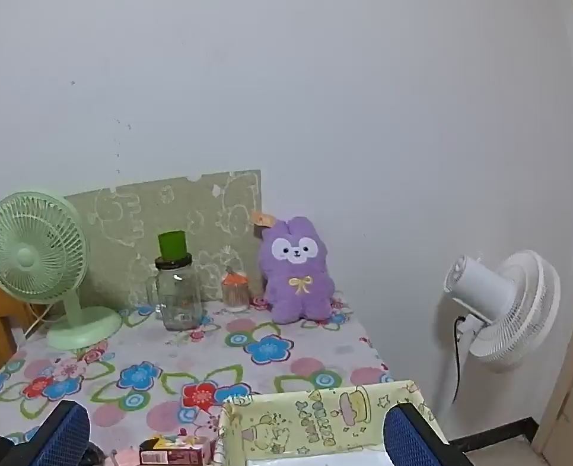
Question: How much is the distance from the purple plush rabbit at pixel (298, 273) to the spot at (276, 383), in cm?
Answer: 24.4

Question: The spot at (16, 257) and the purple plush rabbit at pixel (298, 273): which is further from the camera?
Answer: purple plush rabbit at pixel (298, 273)

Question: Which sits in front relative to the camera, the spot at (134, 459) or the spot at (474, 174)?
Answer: spot at (134, 459)

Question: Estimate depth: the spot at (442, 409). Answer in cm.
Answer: 98.5

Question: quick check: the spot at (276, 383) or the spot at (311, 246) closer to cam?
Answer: spot at (276, 383)

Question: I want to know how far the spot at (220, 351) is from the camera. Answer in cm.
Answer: 58.6

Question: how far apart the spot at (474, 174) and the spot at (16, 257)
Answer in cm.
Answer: 100.2

